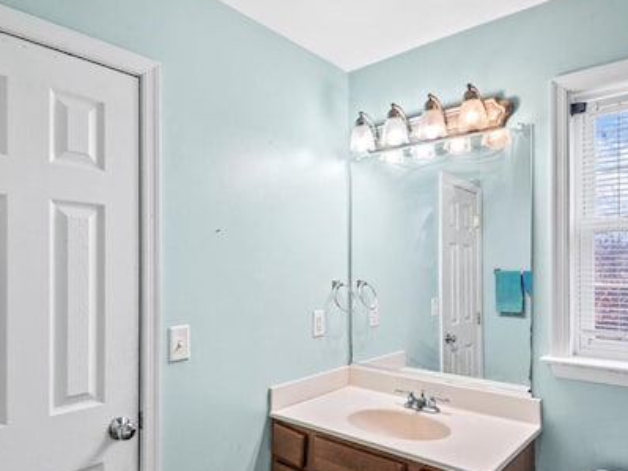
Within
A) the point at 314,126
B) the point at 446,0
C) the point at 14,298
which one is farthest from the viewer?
the point at 314,126

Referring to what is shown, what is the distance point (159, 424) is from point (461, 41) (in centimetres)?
191

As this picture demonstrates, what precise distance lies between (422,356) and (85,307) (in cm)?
140

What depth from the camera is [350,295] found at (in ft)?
7.66

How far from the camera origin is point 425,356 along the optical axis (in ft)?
6.80

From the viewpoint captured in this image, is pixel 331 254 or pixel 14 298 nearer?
pixel 14 298

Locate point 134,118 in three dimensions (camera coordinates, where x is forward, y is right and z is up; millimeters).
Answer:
(1566, -569, 366)

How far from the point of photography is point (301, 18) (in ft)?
6.45

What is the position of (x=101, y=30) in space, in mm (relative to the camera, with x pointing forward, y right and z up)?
(1519, -642, 616)

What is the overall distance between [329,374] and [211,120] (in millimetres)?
1239

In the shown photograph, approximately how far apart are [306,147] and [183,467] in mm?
1394

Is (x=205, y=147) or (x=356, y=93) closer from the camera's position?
(x=205, y=147)

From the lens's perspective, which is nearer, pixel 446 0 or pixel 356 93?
pixel 446 0

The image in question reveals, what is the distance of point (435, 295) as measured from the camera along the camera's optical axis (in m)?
2.07

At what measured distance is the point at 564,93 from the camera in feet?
5.73

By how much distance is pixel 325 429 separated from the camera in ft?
5.58

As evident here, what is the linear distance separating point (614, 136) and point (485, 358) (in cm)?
98

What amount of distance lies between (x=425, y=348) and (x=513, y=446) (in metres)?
0.63

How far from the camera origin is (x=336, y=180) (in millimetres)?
2312

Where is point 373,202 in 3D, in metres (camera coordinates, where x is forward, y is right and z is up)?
(2.31, 0.30, 0.16)

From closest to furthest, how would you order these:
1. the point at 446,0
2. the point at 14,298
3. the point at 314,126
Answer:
the point at 14,298, the point at 446,0, the point at 314,126

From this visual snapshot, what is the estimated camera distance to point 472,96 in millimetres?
1889

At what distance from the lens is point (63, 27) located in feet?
4.68
